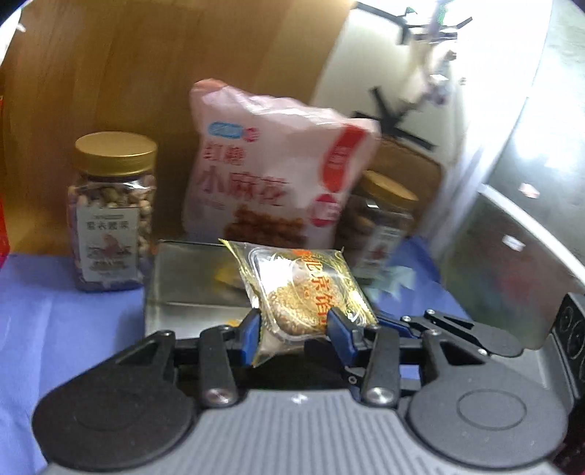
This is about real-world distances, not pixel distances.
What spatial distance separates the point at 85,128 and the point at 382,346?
13.20 inches

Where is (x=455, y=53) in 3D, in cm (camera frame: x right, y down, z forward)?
(23.8, -30.1, 28.1)

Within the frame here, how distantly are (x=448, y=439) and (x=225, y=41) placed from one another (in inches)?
13.41

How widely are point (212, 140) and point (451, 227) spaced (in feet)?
1.77

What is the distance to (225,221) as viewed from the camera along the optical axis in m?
0.30

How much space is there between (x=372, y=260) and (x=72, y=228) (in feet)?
1.28

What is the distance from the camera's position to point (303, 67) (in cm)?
28.2

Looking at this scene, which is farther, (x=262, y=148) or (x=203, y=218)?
(x=203, y=218)

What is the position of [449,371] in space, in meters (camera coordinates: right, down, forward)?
(0.043, 0.034, 0.063)

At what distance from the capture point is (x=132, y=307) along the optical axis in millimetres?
239

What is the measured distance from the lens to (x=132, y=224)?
0.22 metres

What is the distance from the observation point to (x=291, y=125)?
0.27 m

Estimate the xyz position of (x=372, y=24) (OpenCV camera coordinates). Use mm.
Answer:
(103, -318, 272)

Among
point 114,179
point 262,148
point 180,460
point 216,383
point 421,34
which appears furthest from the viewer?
point 421,34

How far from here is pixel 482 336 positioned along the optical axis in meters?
0.16

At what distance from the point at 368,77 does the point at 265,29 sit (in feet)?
0.56

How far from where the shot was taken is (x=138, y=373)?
6.1 centimetres

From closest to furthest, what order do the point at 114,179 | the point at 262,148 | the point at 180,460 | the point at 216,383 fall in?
the point at 180,460, the point at 216,383, the point at 114,179, the point at 262,148

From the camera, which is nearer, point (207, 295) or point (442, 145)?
point (207, 295)

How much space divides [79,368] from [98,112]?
0.26 metres

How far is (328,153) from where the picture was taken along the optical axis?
30.8cm

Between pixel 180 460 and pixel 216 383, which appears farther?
pixel 216 383

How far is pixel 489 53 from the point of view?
14.72 inches
